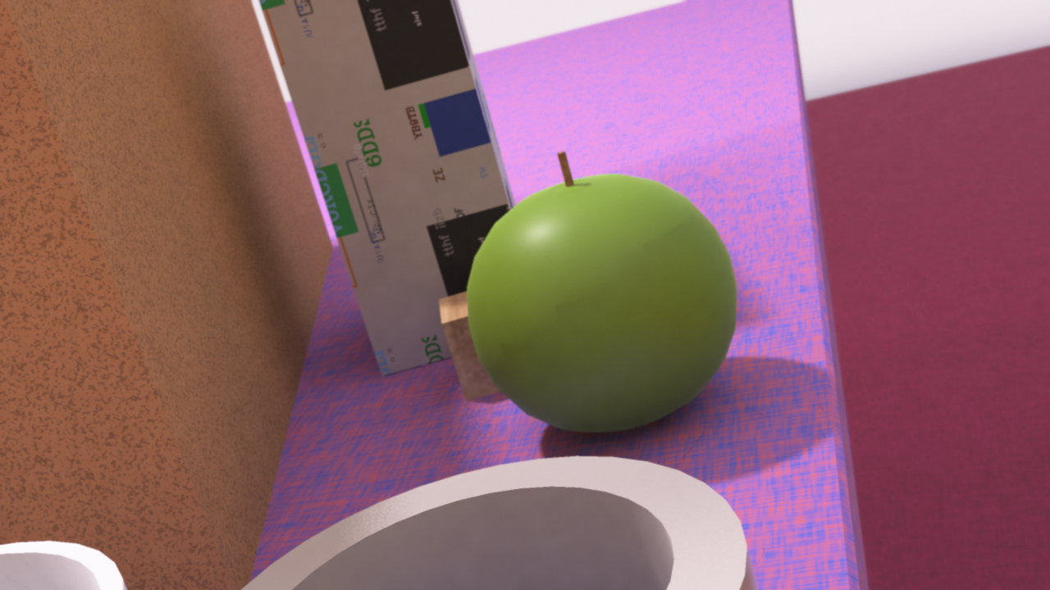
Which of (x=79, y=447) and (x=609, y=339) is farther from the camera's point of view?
(x=609, y=339)

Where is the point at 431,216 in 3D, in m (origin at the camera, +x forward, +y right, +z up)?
(0.474, -0.034, 0.029)

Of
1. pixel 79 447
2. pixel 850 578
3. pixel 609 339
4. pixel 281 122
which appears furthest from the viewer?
pixel 281 122

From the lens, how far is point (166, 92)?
42.7 cm

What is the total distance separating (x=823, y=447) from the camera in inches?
13.47

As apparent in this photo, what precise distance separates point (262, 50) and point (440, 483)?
0.454 m

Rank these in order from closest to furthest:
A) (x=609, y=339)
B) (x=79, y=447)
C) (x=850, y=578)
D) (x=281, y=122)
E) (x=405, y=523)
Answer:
(x=405, y=523)
(x=850, y=578)
(x=79, y=447)
(x=609, y=339)
(x=281, y=122)

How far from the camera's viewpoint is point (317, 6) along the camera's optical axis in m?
0.450

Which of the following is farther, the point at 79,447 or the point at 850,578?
the point at 79,447

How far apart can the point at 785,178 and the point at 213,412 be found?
1.076 feet

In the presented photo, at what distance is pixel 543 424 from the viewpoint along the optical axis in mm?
407

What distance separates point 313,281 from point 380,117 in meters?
0.177

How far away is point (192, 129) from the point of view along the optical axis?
451mm

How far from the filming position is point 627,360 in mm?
349

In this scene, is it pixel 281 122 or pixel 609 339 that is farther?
pixel 281 122

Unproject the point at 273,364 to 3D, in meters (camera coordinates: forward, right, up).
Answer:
(0.474, -0.093, -0.026)

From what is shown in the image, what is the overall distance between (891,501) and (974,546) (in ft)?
0.608

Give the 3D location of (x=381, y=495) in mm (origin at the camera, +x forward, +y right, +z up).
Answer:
(389, -43, -61)

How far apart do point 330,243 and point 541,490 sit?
0.484 meters

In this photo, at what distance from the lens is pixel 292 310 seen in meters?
0.543

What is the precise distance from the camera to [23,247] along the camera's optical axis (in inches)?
12.23

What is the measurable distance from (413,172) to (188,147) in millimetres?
81

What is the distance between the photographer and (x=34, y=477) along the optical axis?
0.327m
